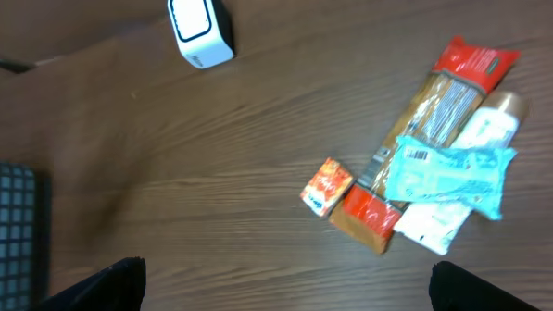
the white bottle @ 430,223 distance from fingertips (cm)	33.9
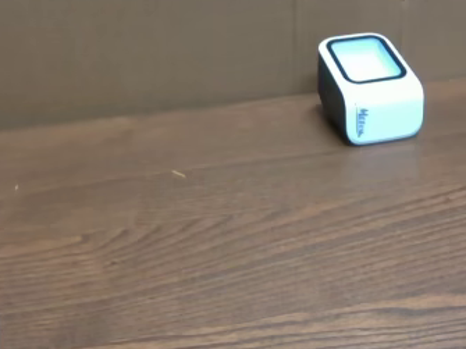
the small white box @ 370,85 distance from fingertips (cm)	43.0
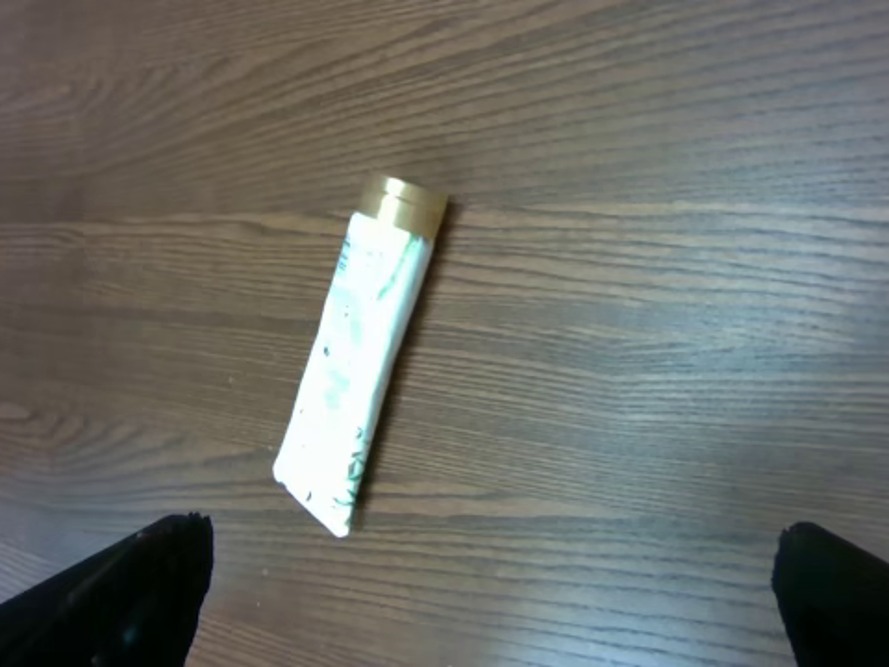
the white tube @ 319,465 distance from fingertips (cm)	30.4
